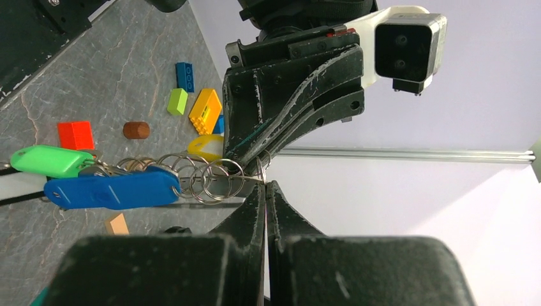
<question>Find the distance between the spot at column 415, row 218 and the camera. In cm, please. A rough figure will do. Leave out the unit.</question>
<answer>85</answer>
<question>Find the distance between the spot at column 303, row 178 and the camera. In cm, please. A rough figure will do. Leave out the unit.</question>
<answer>102</answer>
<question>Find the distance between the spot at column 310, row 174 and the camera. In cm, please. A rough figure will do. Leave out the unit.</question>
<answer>102</answer>
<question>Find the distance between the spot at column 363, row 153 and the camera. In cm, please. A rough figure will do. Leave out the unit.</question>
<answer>101</answer>
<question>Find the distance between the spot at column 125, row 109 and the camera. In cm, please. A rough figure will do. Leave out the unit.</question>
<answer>45</answer>
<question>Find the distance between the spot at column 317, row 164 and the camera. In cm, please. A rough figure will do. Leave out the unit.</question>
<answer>104</answer>
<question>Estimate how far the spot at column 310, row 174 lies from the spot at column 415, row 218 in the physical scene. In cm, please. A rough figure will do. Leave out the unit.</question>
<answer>37</answer>
